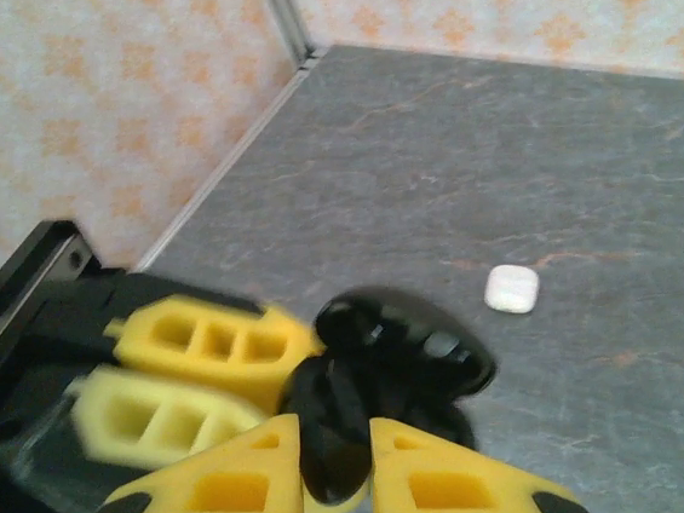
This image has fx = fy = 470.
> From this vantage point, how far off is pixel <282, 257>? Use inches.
Approximately 22 inches.
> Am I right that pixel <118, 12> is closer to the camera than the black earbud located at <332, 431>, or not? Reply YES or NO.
NO.
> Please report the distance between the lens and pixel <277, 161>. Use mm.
Approximately 669 millimetres.
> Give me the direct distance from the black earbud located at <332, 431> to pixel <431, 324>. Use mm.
Approximately 36 millimetres.
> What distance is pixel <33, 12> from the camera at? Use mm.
Approximately 517 millimetres.
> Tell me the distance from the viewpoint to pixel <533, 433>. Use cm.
Approximately 38 centimetres.
